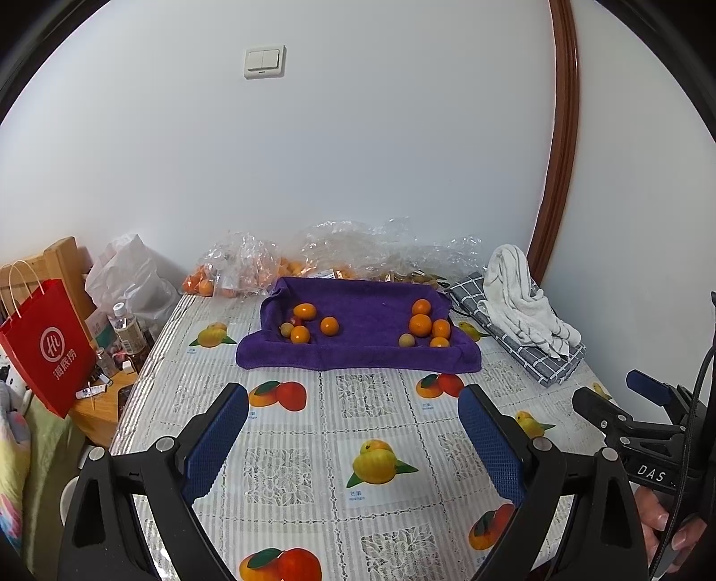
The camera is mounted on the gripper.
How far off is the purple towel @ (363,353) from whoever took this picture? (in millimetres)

408 mm

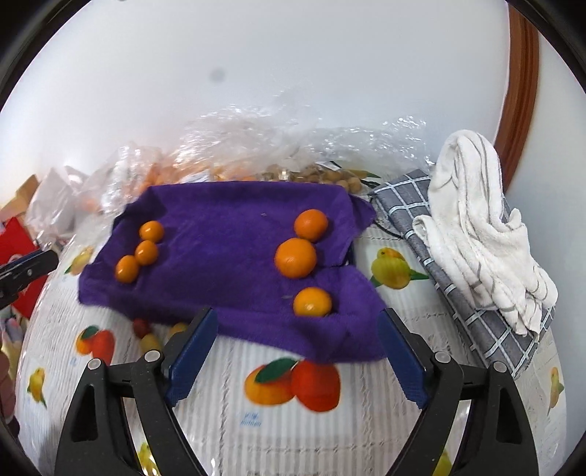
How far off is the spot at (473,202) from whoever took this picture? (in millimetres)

198 mm

